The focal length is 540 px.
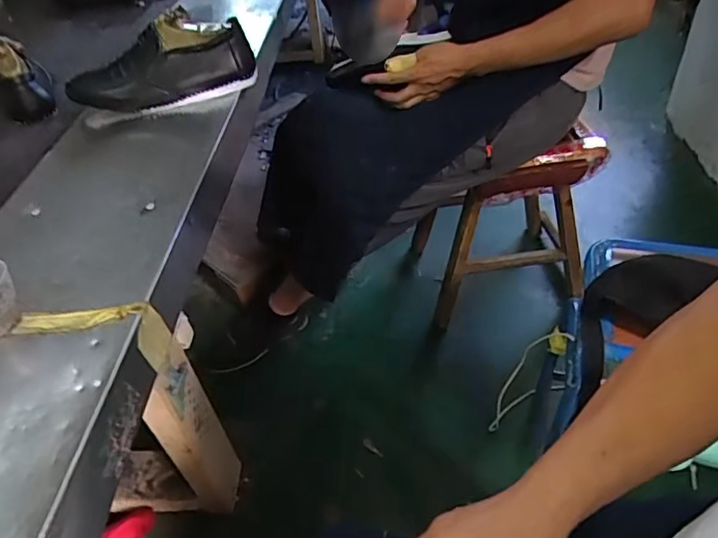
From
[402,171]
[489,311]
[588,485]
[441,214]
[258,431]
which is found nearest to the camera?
[588,485]

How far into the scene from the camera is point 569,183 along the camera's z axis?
3.457 feet

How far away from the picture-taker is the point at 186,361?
0.821 m

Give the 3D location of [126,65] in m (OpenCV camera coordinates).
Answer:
(-0.307, -0.269, 0.718)

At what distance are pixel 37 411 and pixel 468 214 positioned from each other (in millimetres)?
860

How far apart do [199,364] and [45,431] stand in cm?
92.8

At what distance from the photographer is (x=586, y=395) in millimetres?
685

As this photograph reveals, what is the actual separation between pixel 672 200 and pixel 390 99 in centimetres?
116.6

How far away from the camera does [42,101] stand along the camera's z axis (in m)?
0.848

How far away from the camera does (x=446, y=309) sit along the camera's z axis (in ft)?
4.145

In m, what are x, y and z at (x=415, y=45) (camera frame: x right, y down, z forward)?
(0.099, -0.394, 0.958)

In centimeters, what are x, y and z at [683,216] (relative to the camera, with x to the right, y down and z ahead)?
(97.1, -15.7, 161.9)

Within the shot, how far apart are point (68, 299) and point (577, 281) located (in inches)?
40.46

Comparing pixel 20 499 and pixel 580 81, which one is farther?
pixel 580 81

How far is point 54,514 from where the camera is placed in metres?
0.346

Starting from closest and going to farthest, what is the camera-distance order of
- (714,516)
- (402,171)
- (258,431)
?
(714,516)
(402,171)
(258,431)

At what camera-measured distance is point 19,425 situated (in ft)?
1.302

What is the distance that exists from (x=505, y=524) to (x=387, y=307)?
3.395 ft

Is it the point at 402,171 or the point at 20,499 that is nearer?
the point at 20,499

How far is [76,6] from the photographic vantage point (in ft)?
4.193

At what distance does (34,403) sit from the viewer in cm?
40.8

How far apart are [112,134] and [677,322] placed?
0.720 metres

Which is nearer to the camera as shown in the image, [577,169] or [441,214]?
[577,169]
